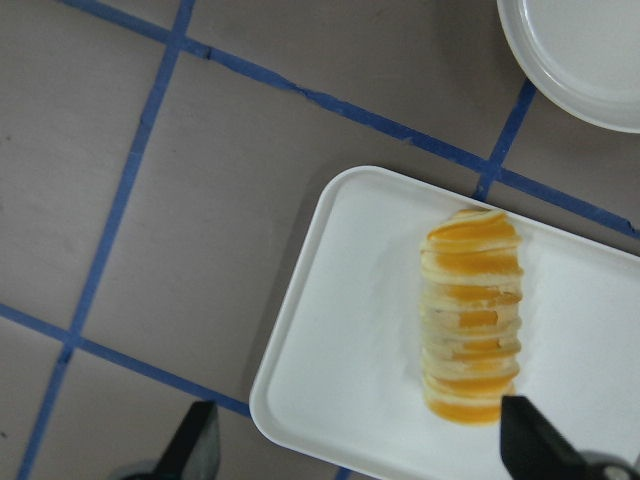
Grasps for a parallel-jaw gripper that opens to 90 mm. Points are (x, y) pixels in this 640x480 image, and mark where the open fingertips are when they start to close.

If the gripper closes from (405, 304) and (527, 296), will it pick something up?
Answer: Yes

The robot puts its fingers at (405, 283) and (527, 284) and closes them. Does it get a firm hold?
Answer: Yes

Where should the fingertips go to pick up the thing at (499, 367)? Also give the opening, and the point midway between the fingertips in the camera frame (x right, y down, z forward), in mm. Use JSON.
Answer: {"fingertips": [[403, 313], [527, 309]], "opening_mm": 86, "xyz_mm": [100, 50, 327]}

